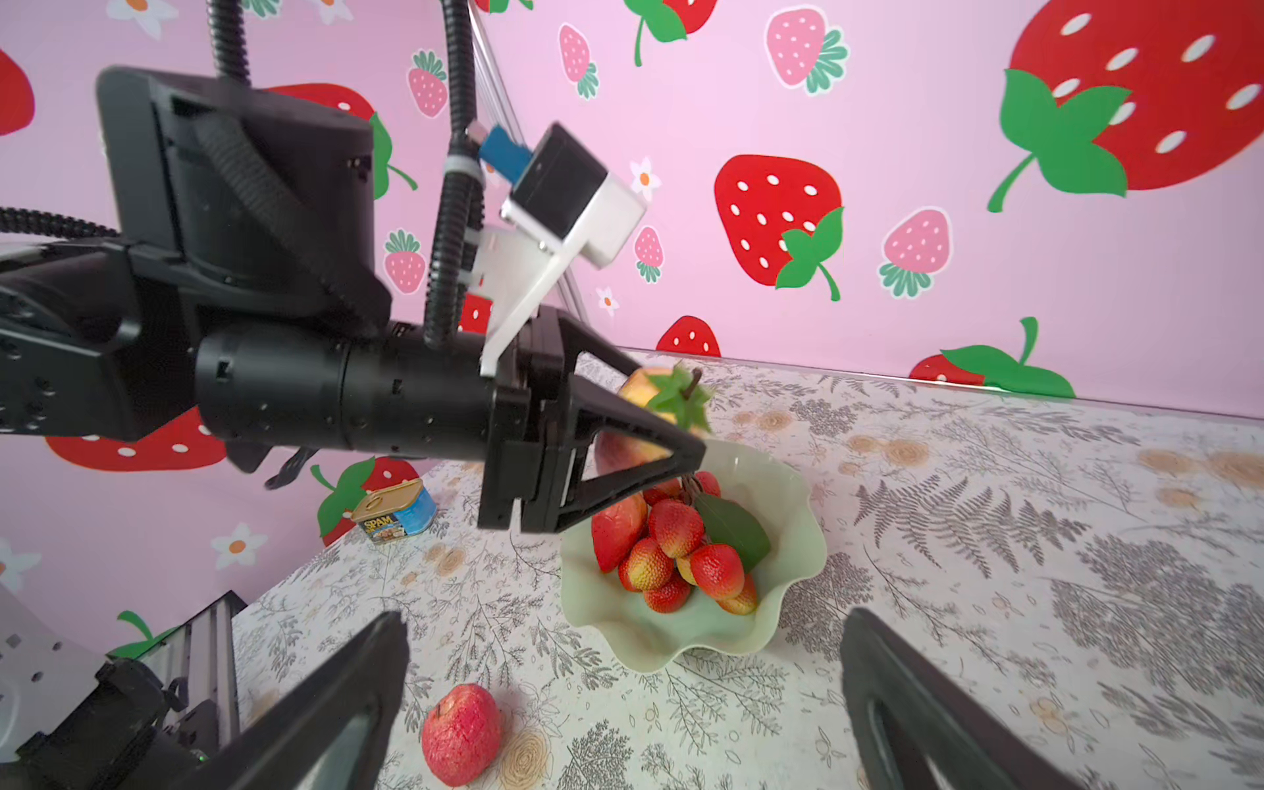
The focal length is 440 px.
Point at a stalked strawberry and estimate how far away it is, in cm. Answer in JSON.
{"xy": [779, 199], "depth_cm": 57.6}
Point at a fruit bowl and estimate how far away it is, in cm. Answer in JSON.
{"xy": [752, 478], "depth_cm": 43.9}
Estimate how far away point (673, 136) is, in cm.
64.0
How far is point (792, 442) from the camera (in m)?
0.52
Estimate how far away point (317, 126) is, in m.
0.12
